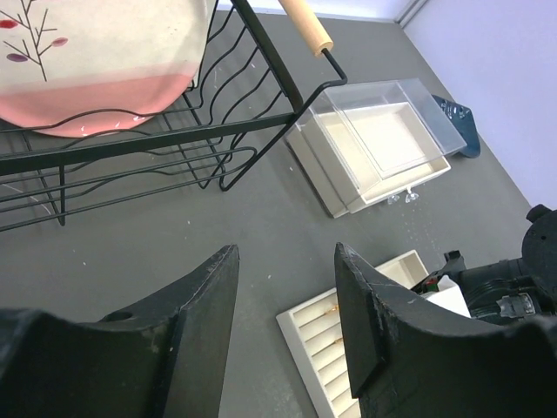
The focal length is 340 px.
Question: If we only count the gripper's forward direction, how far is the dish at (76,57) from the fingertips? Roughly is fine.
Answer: about 20 cm

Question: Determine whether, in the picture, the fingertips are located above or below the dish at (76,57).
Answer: below

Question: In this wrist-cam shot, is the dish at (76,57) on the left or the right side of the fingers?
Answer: left

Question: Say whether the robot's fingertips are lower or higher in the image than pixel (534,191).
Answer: lower

